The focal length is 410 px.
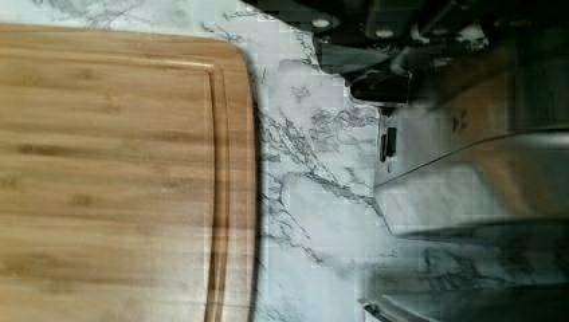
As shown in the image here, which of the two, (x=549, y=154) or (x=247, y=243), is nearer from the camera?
(x=549, y=154)

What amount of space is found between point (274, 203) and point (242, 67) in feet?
0.301

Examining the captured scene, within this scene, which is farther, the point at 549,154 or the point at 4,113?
the point at 4,113

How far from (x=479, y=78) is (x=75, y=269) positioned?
0.240 meters

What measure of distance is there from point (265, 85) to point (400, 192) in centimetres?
13.3

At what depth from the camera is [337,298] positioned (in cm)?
26.3

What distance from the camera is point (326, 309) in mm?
262

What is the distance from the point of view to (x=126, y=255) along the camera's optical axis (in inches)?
9.84

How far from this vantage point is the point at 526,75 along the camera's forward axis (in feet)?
0.382

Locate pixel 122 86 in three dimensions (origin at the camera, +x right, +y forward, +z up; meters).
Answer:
(-0.109, 0.269, 0.046)

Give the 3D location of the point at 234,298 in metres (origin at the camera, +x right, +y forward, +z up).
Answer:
(-0.034, 0.246, -0.084)

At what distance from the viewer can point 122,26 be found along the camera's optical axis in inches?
11.68

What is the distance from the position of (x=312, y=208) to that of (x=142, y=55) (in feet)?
0.493

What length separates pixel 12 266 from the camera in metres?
0.248

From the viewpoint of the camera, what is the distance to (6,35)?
0.906 ft

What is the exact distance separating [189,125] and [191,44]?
0.181ft

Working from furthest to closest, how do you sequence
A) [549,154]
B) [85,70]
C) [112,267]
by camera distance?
[85,70] → [112,267] → [549,154]

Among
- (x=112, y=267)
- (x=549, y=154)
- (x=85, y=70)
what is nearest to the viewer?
(x=549, y=154)

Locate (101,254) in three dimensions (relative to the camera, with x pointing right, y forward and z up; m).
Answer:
(-0.114, 0.250, -0.059)

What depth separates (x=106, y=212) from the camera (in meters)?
0.255

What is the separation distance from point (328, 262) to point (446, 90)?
15.3cm

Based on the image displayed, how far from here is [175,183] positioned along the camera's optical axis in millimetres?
258

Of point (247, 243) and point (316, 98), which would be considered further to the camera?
point (316, 98)
